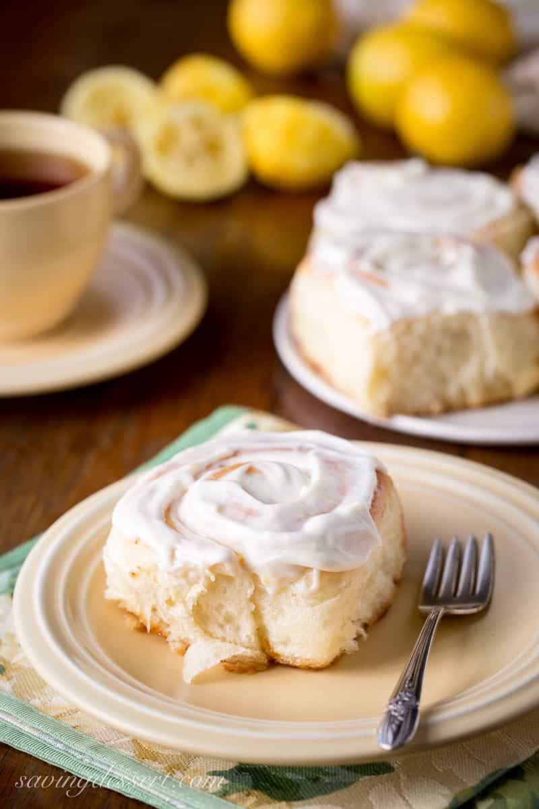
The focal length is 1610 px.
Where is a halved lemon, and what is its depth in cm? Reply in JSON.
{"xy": [296, 141], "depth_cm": 91.9}
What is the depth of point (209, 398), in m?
0.71
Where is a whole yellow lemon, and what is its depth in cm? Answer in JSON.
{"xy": [457, 112], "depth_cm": 94.1}
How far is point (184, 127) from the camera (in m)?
0.91
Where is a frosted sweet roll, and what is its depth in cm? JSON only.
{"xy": [259, 550], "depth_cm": 47.2}
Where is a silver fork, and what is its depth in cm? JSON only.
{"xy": [436, 607], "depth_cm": 50.2}
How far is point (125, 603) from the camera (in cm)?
50.3
